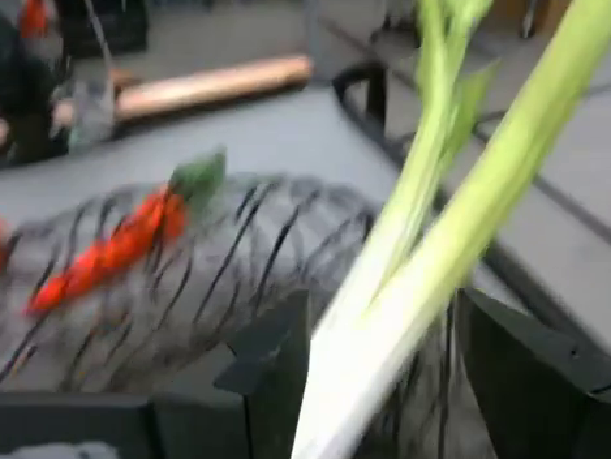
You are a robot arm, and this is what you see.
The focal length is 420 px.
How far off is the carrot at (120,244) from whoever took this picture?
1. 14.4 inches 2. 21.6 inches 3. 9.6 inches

1.

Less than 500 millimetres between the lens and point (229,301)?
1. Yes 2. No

1.

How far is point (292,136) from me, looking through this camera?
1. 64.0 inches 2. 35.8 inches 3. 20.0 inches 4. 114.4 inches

3.

